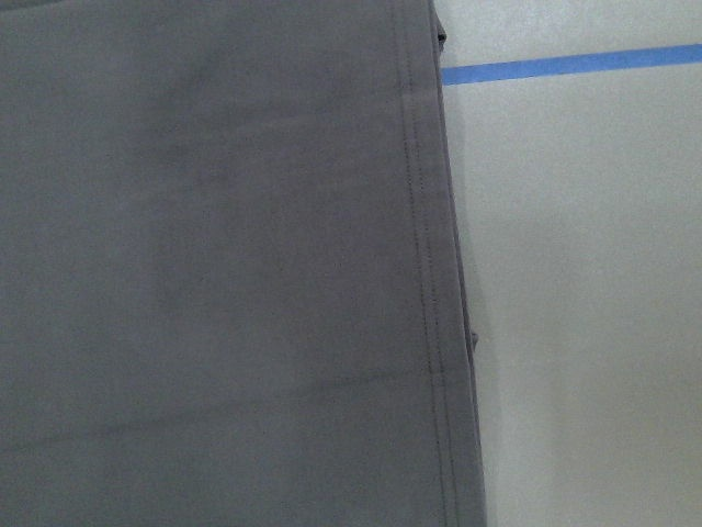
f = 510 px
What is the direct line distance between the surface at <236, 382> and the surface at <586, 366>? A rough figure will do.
approx. 190 mm
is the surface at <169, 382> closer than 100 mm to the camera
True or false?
false
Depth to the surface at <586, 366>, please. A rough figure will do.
approx. 266 mm
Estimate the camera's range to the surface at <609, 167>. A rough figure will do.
approx. 272 mm
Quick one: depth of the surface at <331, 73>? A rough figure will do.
approx. 295 mm
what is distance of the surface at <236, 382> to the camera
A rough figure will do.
approx. 288 mm
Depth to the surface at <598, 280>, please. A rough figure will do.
approx. 268 mm
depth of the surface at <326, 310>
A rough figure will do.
approx. 284 mm
